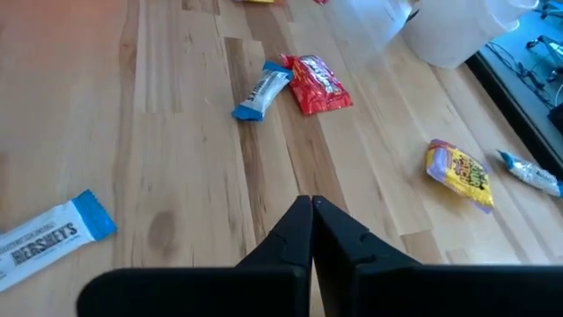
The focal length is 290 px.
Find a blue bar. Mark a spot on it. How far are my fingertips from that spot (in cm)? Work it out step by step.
Where the fingertips would meet: pixel (315, 207), depth ~ 10.9 cm
Blue bar: pixel (53, 237), depth ~ 17.0 cm
Forward = object depth - fingertip depth = 17.0 - 10.9 = 6.1 cm
Right of the fingertips ~ -15.1 cm
Down from the fingertips ~ 2.9 cm
Distance = sqrt(forward**2 + right**2 + down**2) = sqrt(6.1**2 + (-15.1)**2 + 2.9**2) = 16.5 cm
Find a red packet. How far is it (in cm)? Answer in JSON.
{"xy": [318, 84], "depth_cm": 31.7}
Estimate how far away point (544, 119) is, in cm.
227.0
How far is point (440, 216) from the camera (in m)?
0.286
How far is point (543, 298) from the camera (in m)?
0.035
